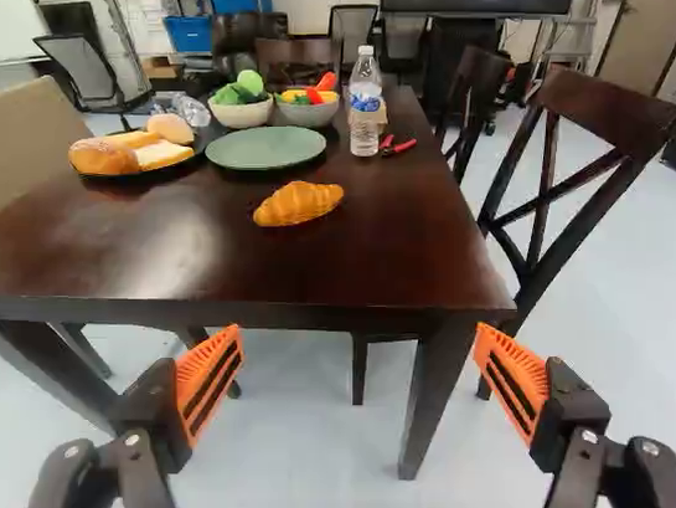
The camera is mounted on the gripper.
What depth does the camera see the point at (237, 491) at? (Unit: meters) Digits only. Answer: 0.741
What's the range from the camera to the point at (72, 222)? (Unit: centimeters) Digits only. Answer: 46.7
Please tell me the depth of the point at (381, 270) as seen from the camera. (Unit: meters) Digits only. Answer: 0.353
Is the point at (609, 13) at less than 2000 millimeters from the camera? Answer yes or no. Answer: no
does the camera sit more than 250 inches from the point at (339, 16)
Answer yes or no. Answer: no
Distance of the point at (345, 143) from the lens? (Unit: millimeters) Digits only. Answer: 715
